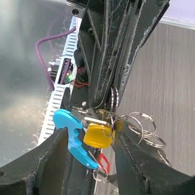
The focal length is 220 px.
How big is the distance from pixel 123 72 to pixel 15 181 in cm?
10.5

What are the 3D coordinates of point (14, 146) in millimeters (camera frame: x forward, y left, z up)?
(471, 179, -105)

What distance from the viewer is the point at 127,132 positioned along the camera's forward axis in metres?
0.154

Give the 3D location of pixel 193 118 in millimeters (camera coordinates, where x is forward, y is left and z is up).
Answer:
(548, -237, -53)

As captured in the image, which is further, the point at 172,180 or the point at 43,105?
the point at 43,105

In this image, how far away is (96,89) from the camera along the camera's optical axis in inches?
5.92

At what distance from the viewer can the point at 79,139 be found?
0.647 ft

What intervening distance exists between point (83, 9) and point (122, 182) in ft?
0.478

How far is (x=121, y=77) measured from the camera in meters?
0.149

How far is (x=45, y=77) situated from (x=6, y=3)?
0.910 ft

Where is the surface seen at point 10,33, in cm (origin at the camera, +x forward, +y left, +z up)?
(60.2, 23.3, 17.1)

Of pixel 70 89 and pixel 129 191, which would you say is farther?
pixel 70 89

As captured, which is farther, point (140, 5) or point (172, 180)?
point (140, 5)

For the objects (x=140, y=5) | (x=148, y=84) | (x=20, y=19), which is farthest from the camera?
(x=20, y=19)

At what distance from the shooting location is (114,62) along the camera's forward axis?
148 millimetres

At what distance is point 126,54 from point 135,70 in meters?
0.455

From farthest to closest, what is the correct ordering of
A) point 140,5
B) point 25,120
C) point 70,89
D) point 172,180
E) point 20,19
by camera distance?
1. point 20,19
2. point 70,89
3. point 25,120
4. point 140,5
5. point 172,180

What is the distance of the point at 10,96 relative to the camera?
521 millimetres

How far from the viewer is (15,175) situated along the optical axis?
0.071 metres

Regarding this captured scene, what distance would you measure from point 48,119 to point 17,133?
7.4 centimetres

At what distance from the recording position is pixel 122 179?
4.08 inches

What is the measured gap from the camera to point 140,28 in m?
0.147

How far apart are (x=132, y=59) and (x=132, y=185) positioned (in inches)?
3.57
